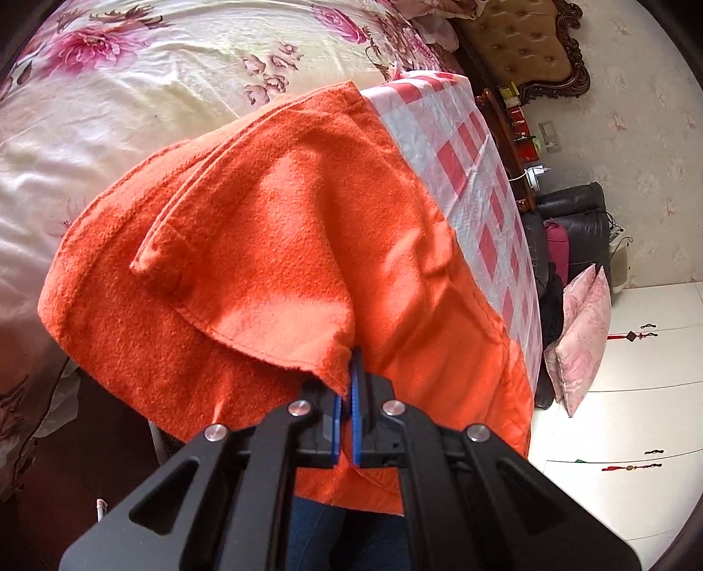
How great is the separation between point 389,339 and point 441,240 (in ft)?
0.270

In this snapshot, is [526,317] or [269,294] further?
[526,317]

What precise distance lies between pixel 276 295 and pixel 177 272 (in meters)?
0.039

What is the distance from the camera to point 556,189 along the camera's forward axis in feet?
3.712

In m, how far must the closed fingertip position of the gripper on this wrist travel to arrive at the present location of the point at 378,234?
0.068

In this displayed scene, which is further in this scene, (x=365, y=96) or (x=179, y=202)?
(x=365, y=96)

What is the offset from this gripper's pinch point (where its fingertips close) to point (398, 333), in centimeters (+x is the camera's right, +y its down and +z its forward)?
(2.4, -1.3, 0.2)

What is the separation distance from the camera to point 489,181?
1.145 feet

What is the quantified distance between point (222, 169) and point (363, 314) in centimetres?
9.2

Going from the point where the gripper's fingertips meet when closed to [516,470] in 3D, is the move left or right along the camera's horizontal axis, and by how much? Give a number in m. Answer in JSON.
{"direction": "right", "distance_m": 0.044}

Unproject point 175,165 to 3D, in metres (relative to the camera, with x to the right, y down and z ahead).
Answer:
(-0.073, -0.051, 0.086)

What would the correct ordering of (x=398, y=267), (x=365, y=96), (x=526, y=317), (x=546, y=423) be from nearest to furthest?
(x=398, y=267)
(x=365, y=96)
(x=526, y=317)
(x=546, y=423)

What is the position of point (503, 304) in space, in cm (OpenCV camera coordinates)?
(21.1, 2.0, 33.4)

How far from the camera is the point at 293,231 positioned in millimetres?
103

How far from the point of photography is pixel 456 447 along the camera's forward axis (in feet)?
0.215

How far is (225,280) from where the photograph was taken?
0.312 feet

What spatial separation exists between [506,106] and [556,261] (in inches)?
29.32

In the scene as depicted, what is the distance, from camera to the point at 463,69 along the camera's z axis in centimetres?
91.0

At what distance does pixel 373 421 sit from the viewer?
0.077 metres

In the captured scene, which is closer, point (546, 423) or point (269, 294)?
point (269, 294)

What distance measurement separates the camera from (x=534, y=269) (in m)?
0.723

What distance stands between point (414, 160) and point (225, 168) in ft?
0.514

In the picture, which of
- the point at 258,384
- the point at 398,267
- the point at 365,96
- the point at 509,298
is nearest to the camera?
the point at 258,384

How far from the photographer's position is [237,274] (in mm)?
98

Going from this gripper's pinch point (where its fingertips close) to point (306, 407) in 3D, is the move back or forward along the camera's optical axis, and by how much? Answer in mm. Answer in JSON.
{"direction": "back", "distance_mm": 53}

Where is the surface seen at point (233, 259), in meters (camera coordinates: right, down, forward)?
(-0.045, -0.012, 0.098)

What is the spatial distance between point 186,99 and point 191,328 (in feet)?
0.782
